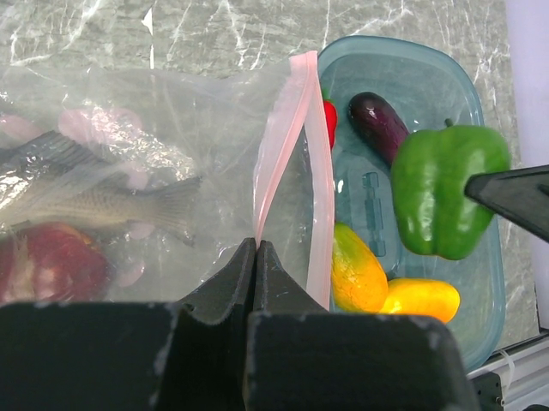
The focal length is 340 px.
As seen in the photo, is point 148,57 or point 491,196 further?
point 148,57

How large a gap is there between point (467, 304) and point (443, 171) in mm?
365

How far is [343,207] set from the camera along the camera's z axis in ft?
1.329

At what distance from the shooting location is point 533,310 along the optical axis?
1.838ft

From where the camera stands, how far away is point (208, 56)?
0.347 metres

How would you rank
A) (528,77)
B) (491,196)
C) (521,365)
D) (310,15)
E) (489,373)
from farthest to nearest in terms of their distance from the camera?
(528,77) → (521,365) → (489,373) → (310,15) → (491,196)

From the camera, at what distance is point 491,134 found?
21.2 centimetres

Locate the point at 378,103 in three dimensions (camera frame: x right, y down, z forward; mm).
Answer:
(122, -121, 387)

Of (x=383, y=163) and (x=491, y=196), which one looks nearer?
(x=491, y=196)

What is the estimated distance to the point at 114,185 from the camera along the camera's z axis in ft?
0.974

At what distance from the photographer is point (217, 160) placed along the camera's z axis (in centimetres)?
34.7

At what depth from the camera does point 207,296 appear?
8.4 cm

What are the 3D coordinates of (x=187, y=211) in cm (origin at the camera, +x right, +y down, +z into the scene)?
(-8.4, 0.3, 33.0)

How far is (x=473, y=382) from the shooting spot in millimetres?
467

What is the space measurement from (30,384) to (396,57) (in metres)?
0.408

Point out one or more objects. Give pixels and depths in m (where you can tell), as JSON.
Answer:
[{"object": "teal tray", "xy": [403, 68], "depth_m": 0.393}, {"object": "pink zipper", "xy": [288, 129]}, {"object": "zip-top bag", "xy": [171, 119], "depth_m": 0.327}]

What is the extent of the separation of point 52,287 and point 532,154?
0.735m

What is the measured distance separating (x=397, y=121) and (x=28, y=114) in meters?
0.372
